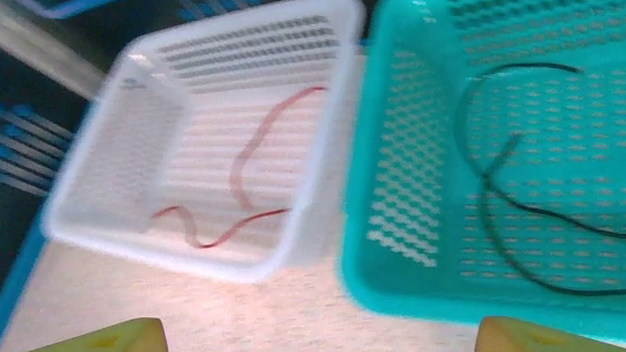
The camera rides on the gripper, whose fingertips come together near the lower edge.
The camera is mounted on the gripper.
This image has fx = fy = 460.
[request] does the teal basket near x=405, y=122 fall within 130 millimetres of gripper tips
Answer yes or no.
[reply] No.
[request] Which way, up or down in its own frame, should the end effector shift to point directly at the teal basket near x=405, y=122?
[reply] Down.
